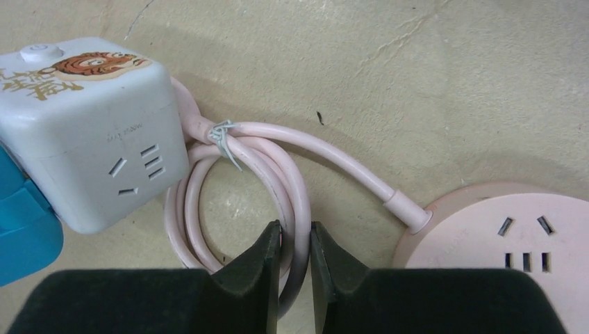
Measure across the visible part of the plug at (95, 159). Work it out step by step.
True span ≈ 8.2 cm
Endpoints: (72, 40), (109, 225)
Span in pixels = sqrt((109 - 72)^2 + (225 - 40)^2) = 189 px
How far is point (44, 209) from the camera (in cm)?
11.3
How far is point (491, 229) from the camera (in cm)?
12.1
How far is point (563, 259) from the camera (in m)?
0.12
